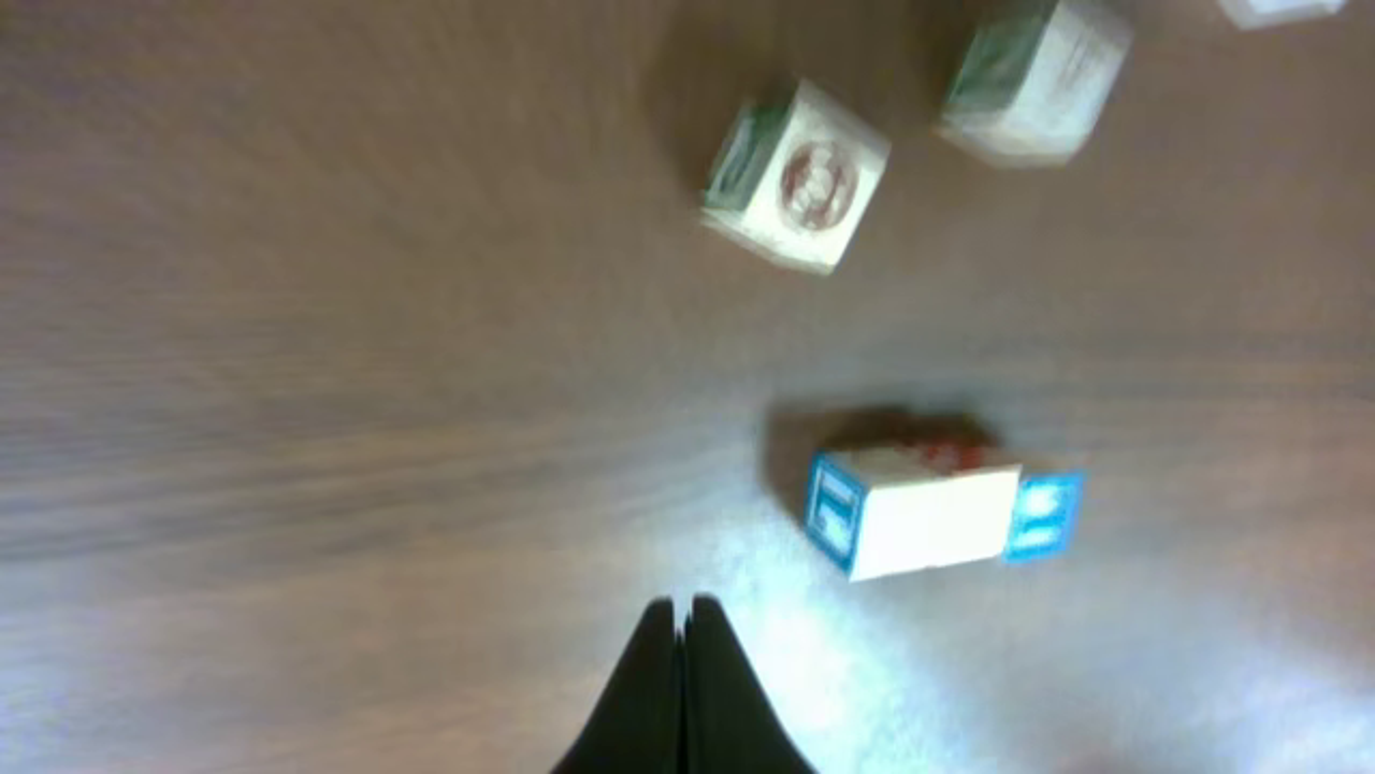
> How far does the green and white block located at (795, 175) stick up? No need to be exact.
3 centimeters
